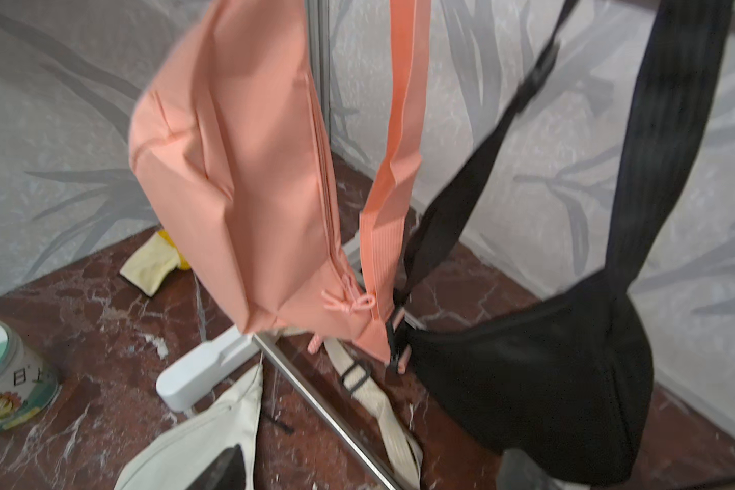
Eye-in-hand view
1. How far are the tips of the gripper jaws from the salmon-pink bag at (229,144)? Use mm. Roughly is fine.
My estimate: 202 mm.
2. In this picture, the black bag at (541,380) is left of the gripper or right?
Hmm, right.
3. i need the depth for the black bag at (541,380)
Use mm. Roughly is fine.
I'd estimate 259 mm.
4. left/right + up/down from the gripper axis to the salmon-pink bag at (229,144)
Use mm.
Move the gripper 93 mm to the left and 54 mm up.
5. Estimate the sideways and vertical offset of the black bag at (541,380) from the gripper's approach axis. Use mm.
Aligning the claw with the black bag at (541,380) in the end effector's frame takes 129 mm to the right and 100 mm down.
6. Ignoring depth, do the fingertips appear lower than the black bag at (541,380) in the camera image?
Yes.
